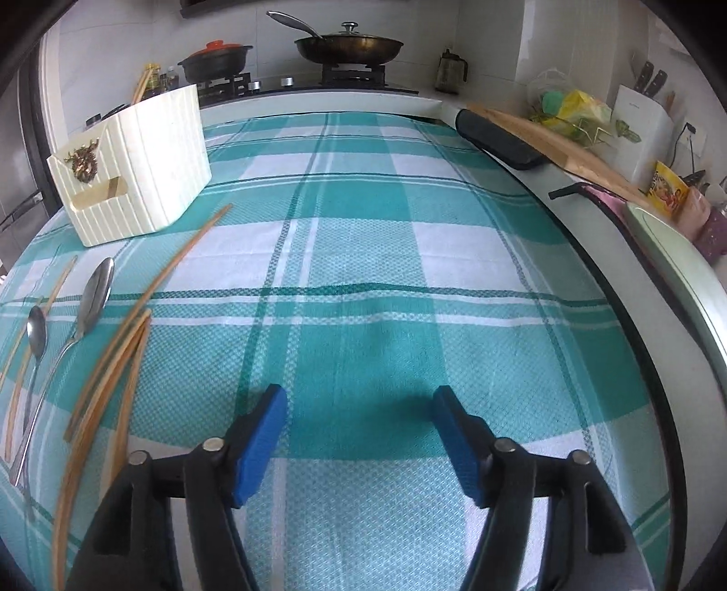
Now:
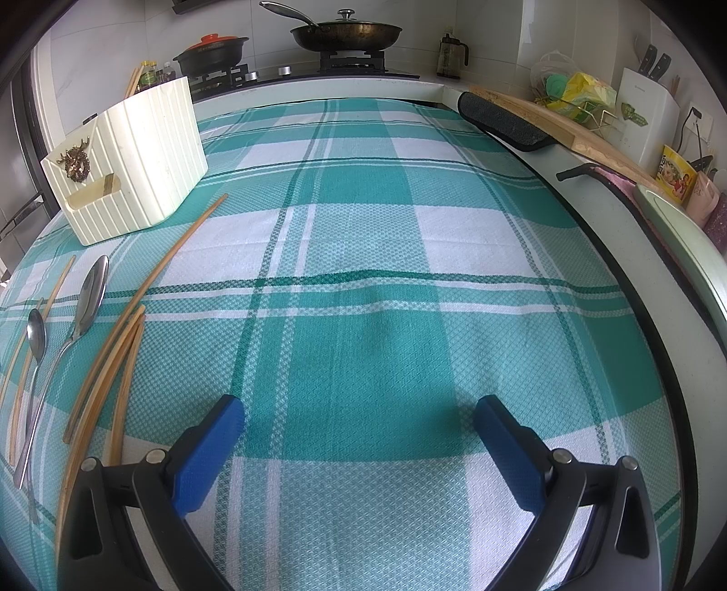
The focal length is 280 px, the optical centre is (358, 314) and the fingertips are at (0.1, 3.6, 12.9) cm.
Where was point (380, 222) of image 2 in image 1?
[380, 237]
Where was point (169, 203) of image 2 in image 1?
[173, 209]
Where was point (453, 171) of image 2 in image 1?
[449, 188]
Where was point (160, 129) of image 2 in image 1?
[167, 136]
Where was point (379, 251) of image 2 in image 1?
[378, 265]
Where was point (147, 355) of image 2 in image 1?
[153, 357]
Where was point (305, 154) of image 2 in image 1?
[307, 167]
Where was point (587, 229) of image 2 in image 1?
[577, 245]
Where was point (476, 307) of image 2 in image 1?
[469, 319]
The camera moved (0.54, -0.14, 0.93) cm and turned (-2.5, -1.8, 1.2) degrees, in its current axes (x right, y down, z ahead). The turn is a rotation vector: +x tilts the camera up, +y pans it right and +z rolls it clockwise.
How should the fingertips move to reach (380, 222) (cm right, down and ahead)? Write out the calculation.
Same point in image 1: (380, 237)
Lens distortion: small
With the camera's turn undone = (380, 237) rotated by (2.5, 1.8, -1.2) degrees = (387, 223)
Shift in x = 387 − 380 = 7 px, too small to triangulate
Estimated depth ≈ 18.6 cm
Right of the camera ≈ 1.5 cm
Down from the camera ≈ -6.3 cm
Offset = (right, down, depth) − fingertips = (1.5, -6.3, 18.6) − (0.1, 3.6, 12.9) = (1.4, -9.9, 5.7) cm
Is that point where the fingertips would close? no
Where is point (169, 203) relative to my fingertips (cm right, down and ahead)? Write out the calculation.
Same point in image 1: (173, 209)
Lens distortion: too large to triangulate
Estimated depth ≈ 19.8 cm
Right of the camera ≈ -17.3 cm
Down from the camera ≈ -10.1 cm
Offset = (right, down, depth) − fingertips = (-17.3, -10.1, 19.8) − (0.1, 3.6, 12.9) = (-17.4, -13.7, 6.9) cm
Is that point where the fingertips would close? no
